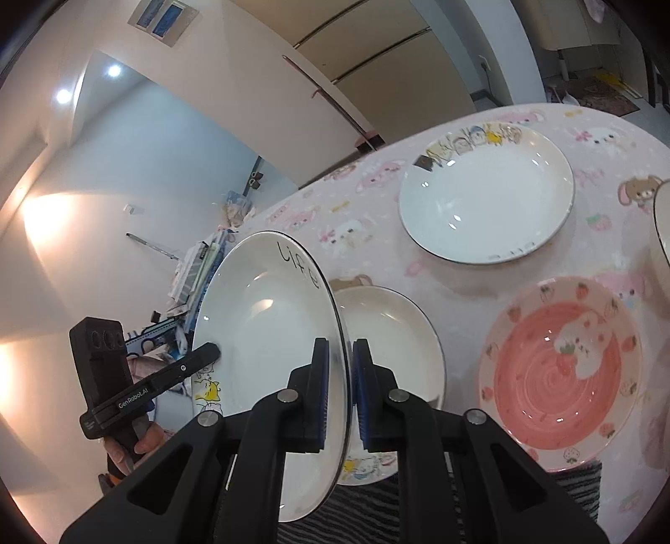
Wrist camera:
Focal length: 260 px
the depth at the plate located at column 268, row 327? Report lengths in m.
Answer:
The plate located at column 268, row 327 sits 0.183 meters from the camera.
Compare the spot at pixel column 322, row 240 with the spot at pixel column 171, row 167: which one is closer to the camera?
Answer:
Between the spot at pixel column 171, row 167 and the spot at pixel column 322, row 240, the nearer to the camera turns out to be the spot at pixel column 322, row 240.
Please identify which of the spot at pixel column 166, row 211 and the spot at pixel column 374, row 210 is nearest the camera.
Answer:
Comparing the spot at pixel column 166, row 211 and the spot at pixel column 374, row 210, the smaller distance from the camera belongs to the spot at pixel column 374, row 210.
From this vantage point, how far off is the spot at pixel column 505, row 199? Report lengths in m.
Answer:
Relative to the camera, the spot at pixel column 505, row 199 sits at a depth of 0.223 meters.
How far away does the spot at pixel column 210, row 368 sit from the point where this was shot? Report lengths in m.
Answer:
The distance from the camera to the spot at pixel column 210, row 368 is 0.217 meters.
i need the depth for the spot at pixel column 393, row 359
Report lengths in m.
Answer:
The spot at pixel column 393, row 359 appears at a camera distance of 0.227 meters.
If you measured straight from the plate located at column 268, row 327 to the spot at pixel column 374, row 210 with a ruler, what would you get? Report lengths in m.
Answer:
A string stretched from the plate located at column 268, row 327 to the spot at pixel column 374, row 210 would measure 0.237 meters.
